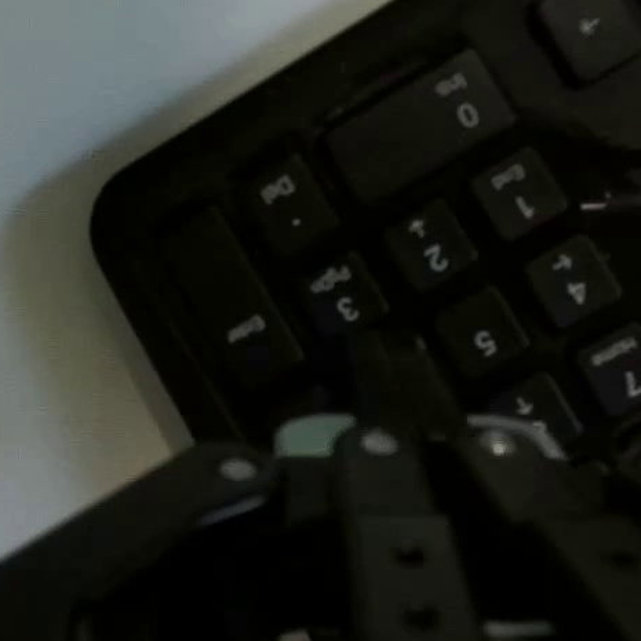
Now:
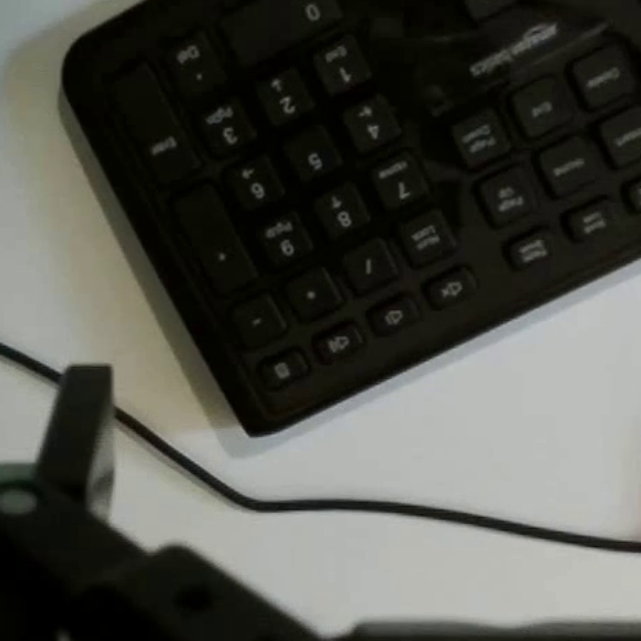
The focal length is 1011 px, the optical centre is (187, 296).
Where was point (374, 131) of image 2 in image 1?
[578, 292]
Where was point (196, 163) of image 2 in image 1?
[298, 354]
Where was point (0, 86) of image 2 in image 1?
[4, 252]
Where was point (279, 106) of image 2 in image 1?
[423, 261]
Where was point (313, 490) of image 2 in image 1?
out of view
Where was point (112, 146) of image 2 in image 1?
[167, 334]
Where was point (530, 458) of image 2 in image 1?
out of view
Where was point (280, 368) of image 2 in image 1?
out of view
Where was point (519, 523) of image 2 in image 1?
out of view
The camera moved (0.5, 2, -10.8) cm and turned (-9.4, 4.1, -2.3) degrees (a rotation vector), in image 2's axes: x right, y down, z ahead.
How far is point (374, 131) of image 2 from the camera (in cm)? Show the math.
Same point in image 1: (578, 292)
Lens distortion: small
Without the rotation = (578, 292) rotated by (9.4, -4.1, 2.3) degrees = (504, 141)
Disparity in x = 504 - 374 = 130 px
Pixels from centre = 504 - 187 = 317 px
Depth = (focal length * move right - pixels from centre * move ahead) / disparity = (1011 * 0.5 - 317 * (-10.8)) / 130 = (505.5 - (-3423.6)) / 130 = 3929.1 / 130 = 30.2 cm
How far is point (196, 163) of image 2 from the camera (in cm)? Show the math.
Same point in image 1: (298, 354)
Lens distortion: small
Without the rotation = (298, 354) rotated by (9.4, -4.1, 2.3) degrees = (226, 191)
Disparity in x = 226 - 196 = 30 px
Pixels from centre = 226 - 187 = 39 px
Depth = (focal length * move right - pixels from centre * move ahead) / disparity = (1011 * 0.5 - 39 * (-10.8)) / 30 = (505.5 - (-421.2)) / 30 = 926.7 / 30 = 30.9 cm
